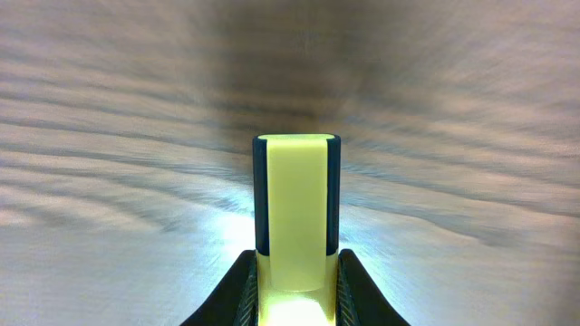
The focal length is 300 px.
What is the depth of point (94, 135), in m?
0.137
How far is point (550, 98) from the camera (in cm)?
13.0
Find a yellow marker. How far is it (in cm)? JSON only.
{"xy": [296, 158], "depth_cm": 7.2}
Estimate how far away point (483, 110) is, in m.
0.132
